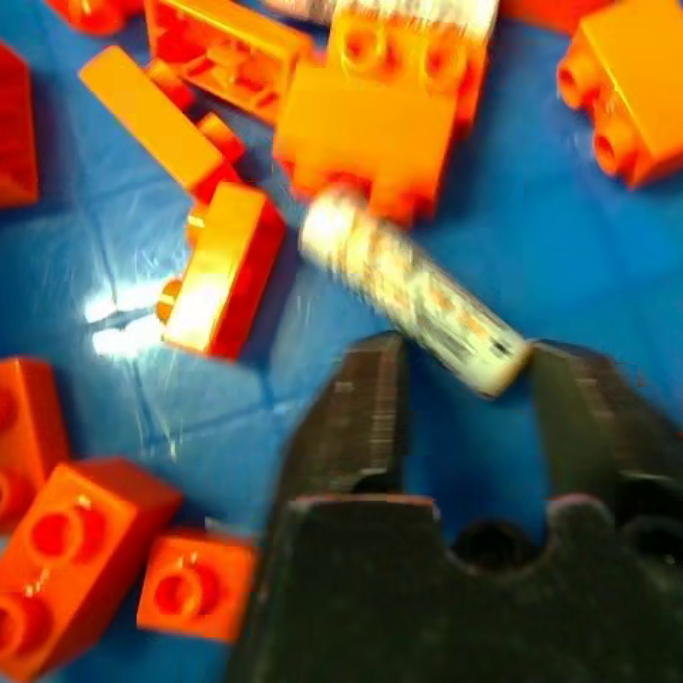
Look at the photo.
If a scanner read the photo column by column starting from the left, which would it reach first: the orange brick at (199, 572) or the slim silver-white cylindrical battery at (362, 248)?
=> The orange brick.
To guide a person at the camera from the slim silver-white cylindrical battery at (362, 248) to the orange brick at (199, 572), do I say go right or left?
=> Left.
